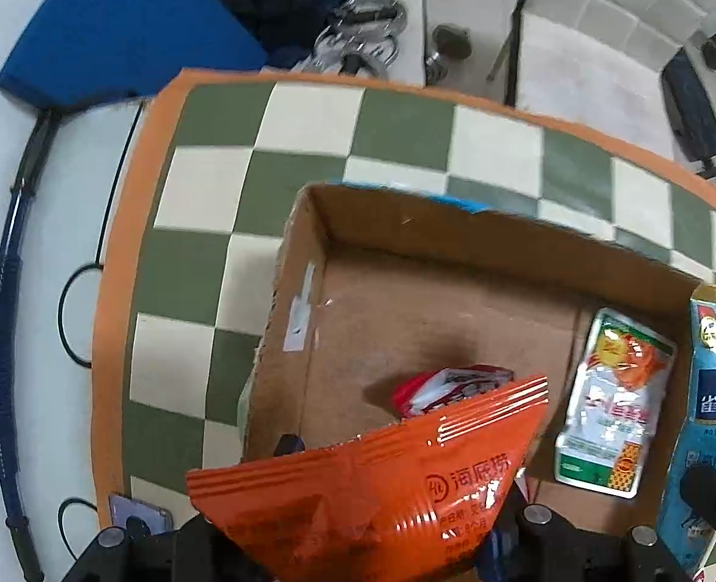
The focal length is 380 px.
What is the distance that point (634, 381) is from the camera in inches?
9.43

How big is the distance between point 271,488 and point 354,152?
0.26 meters

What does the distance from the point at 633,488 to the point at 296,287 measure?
1.048 ft

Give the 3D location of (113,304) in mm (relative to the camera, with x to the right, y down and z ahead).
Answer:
(-213, 4, 277)

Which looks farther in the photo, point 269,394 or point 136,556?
point 269,394

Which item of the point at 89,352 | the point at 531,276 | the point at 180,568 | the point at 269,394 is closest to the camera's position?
the point at 180,568

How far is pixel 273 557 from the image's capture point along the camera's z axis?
6.8 cm

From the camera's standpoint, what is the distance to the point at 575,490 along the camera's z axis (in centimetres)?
24.2

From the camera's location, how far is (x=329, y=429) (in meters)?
0.25

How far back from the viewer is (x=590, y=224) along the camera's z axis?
10.70 inches

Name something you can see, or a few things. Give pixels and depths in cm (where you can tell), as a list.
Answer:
- open cardboard box (433, 320): 26.0 cm
- orange snack bag (372, 510): 7.0 cm
- blue pouch (714, 394)
- red-and-white packet (451, 385): 22.6 cm
- phone (123, 509): 25.4 cm

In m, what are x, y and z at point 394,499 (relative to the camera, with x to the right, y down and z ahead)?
(0.007, 0.044, 0.071)

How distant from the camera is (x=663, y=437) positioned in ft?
0.75

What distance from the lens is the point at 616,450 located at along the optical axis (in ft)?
0.77

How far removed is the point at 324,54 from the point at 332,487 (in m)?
0.73

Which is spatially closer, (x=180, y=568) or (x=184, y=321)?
(x=180, y=568)

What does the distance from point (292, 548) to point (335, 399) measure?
189mm

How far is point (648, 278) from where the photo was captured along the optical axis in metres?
0.18
